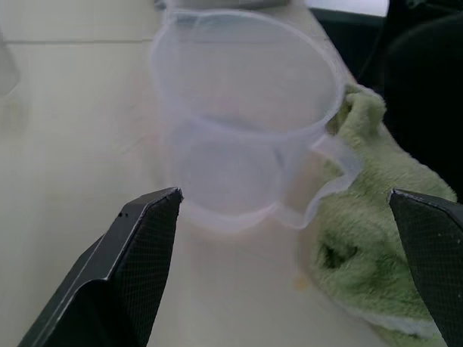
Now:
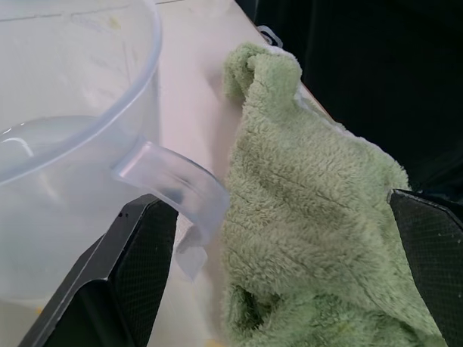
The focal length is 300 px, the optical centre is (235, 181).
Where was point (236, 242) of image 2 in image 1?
[331, 212]
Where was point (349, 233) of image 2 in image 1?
hidden
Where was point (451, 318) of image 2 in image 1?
on the gripper
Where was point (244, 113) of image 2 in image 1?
[344, 132]
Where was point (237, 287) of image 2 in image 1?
[327, 241]
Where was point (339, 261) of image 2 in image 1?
hidden
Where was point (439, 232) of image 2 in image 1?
on the gripper
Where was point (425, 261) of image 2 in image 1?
on the gripper
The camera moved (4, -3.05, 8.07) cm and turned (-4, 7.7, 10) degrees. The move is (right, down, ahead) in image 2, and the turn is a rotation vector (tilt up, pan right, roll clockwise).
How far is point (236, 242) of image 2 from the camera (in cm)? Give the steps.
Match in image 1: (331, 212)
Lens distortion: small
Without the rotation = (331, 212) rotated by (4, -7.7, -10) degrees = (290, 177)
Shift in y = 177 - 242 = -65 px
Pixels from centre = 177 - 181 = -4 px
Depth = (focal length * move down - pixels from centre * move ahead) / shift = (300 * (-3.05) - (-4) * 8.07) / (-65) = (-915 - (-32.28)) / (-65) = -882.72 / (-65) = 13.6 cm
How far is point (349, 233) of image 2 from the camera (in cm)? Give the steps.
Match in image 1: hidden, so can't triangulate
Estimated depth ~ 11.9 cm
